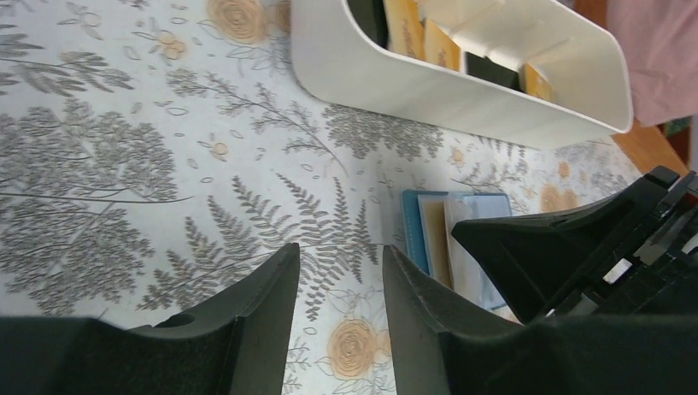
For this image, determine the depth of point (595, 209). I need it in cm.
Roughly 17.9 centimetres.
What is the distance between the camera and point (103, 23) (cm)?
Roughly 20.1 centimetres.
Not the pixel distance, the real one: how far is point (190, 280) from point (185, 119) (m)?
Roughly 0.094 metres.
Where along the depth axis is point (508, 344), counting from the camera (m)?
Roughly 0.042 metres.
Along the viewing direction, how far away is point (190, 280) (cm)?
Roughly 20.5 centimetres.
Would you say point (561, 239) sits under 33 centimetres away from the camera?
Yes.
